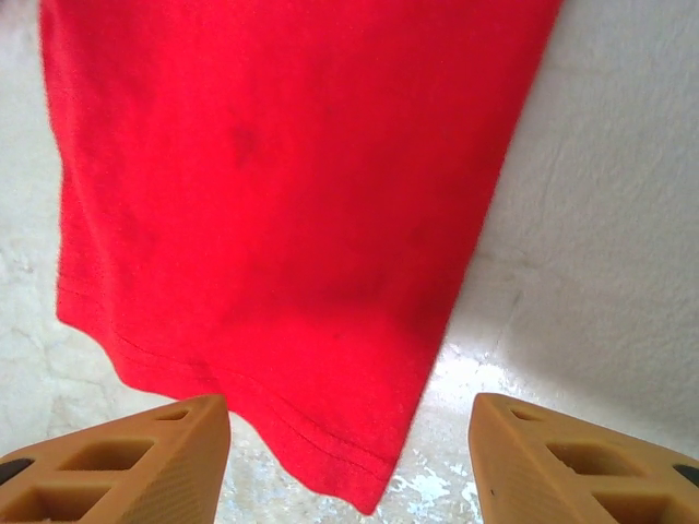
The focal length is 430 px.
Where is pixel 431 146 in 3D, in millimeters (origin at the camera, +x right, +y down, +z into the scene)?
(20, -27, 102)

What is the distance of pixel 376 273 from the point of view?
0.378 ft

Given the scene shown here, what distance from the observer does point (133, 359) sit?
6.39 inches

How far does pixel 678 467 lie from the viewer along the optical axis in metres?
0.063

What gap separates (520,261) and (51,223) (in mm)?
200

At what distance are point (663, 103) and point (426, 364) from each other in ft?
0.260

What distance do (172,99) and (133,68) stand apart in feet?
0.065

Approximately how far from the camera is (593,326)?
0.318ft

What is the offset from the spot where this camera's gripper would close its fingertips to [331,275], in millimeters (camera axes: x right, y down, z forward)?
(-5, -29, 27)

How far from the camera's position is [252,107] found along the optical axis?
0.121m

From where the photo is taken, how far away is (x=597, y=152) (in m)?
0.090

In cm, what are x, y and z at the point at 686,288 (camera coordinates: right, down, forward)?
(6.9, 0.6, 8.7)

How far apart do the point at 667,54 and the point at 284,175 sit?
0.293 feet

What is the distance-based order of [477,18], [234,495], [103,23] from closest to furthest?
[477,18]
[103,23]
[234,495]

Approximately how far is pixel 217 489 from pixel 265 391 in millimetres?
59

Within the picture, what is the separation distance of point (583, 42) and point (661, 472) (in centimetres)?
7.9

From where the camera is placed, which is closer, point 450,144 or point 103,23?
point 450,144

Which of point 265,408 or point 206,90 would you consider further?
point 265,408

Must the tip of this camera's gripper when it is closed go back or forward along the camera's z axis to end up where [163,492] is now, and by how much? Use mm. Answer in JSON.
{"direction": "back", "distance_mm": 29}

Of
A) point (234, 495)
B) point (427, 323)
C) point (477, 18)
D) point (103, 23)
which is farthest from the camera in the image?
point (234, 495)

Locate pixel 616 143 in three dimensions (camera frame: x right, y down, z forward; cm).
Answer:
(5.6, -2.4, 8.8)

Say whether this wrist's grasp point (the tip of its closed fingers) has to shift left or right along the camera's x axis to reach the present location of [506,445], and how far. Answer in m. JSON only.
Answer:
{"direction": "right", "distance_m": 0.027}

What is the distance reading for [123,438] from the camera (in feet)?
0.236

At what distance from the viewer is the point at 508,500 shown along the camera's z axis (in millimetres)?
74

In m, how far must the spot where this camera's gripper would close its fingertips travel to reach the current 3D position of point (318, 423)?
0.051

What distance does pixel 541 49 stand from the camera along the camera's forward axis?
90 mm

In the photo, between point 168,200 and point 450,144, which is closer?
point 450,144
